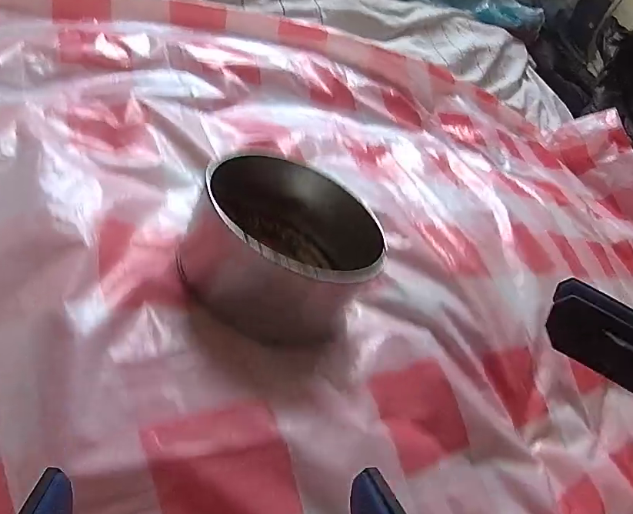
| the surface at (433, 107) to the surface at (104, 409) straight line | 0.546 m. |
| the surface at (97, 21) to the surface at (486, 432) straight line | 0.439 m. |
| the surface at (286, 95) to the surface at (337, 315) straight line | 0.253 m. |
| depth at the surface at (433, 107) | 0.583 m. |
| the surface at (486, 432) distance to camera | 0.241 m. |
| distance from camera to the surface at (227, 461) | 0.167 m. |
